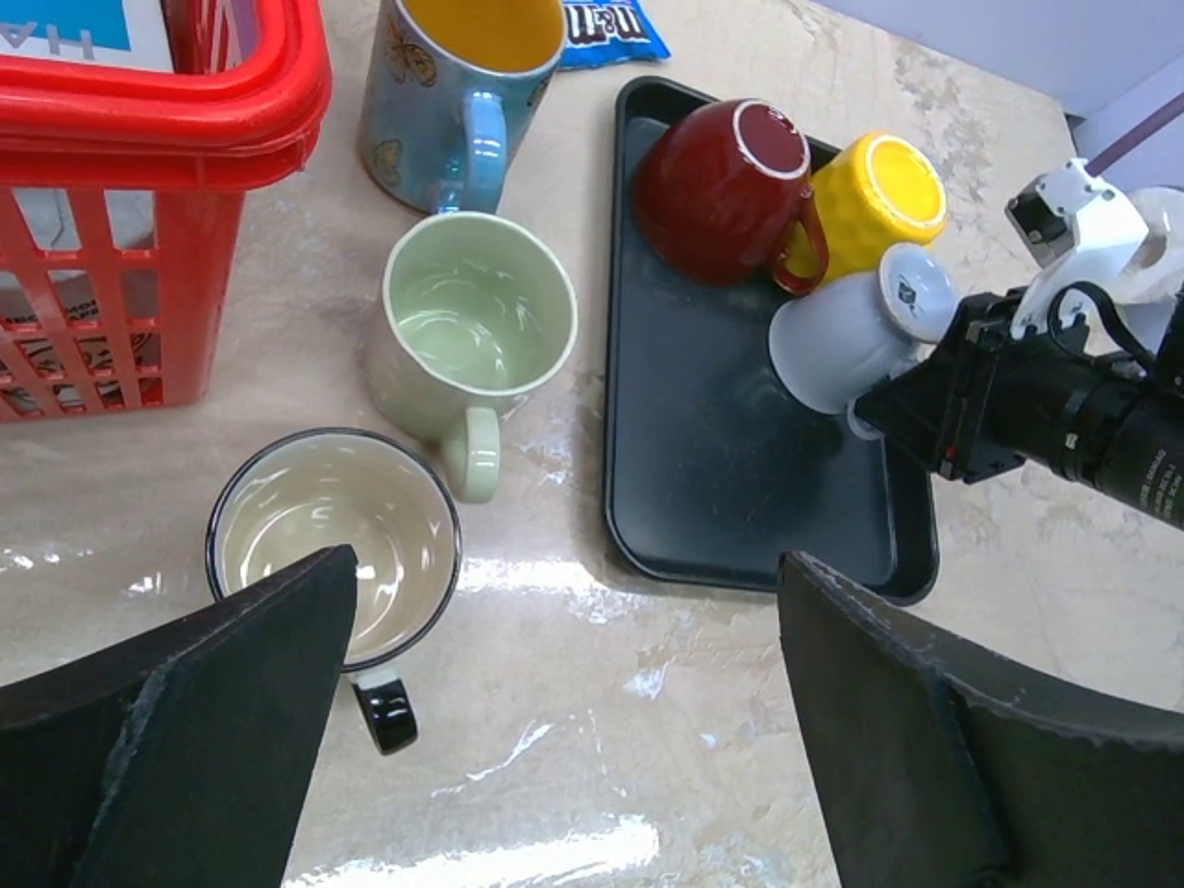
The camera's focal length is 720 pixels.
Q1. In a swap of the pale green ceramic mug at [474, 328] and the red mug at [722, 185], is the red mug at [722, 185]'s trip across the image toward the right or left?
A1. left

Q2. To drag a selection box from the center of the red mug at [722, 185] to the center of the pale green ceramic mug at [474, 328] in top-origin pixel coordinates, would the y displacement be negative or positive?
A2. positive

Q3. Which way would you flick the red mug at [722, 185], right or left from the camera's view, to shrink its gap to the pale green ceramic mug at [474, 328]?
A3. left

